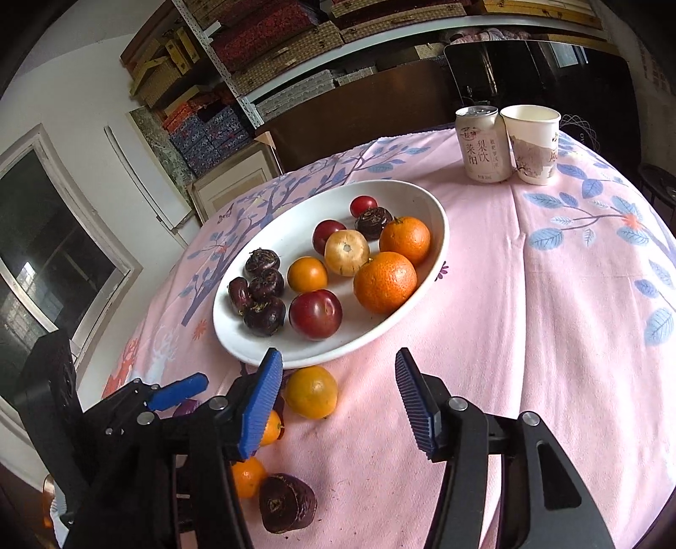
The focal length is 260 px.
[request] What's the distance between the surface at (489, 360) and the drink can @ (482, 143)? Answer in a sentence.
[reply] A string stretched from the surface at (489, 360) to the drink can @ (482, 143) would measure 23.4 centimeters.
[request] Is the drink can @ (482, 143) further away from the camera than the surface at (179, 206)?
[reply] No.
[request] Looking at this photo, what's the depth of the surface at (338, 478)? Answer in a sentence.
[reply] The range from the camera to the surface at (338, 478) is 13.6 centimeters.
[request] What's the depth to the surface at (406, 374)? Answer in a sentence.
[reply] The camera is separated from the surface at (406, 374) by 10.0 centimeters.
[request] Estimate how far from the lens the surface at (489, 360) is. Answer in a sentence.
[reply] The surface at (489, 360) appears at a camera distance of 14.5 centimeters.
